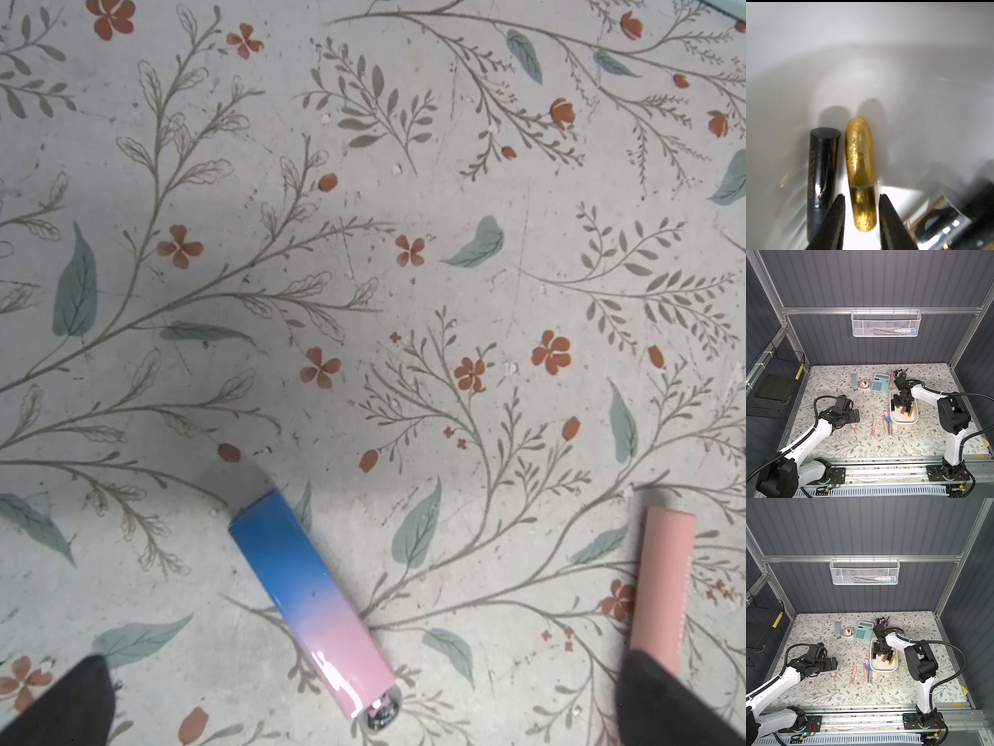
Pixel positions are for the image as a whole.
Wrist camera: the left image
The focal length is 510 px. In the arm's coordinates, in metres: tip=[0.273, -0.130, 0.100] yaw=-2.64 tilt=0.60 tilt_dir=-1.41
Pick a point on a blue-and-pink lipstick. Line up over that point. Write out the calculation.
Blue-and-pink lipstick: pixel (311, 605)
Where the gripper would land: (315, 586)
Offset right in the picture ≈ -0.002 m
Offset up in the picture ≈ -0.006 m
Picture right, in the arm's axes = (cos(yaw), sin(yaw)) = (cos(-2.64), sin(-2.64)) = (-0.877, -0.481)
Picture up, in the arm's axes = (-sin(yaw), cos(yaw)) = (0.481, -0.877)
Move = offset right × picture right + offset up × picture up = -0.002 × (-0.877, -0.481) + (-0.006) × (0.481, -0.877) = (-0.001, 0.006) m
New position = tip + move = (0.273, -0.130) + (-0.001, 0.006) = (0.272, -0.124) m
Length of the move = √((-0.001)² + 0.006²) = 0.006 m
Lined up before the move (within 0.02 m)? 0.006 < 0.02, so yes
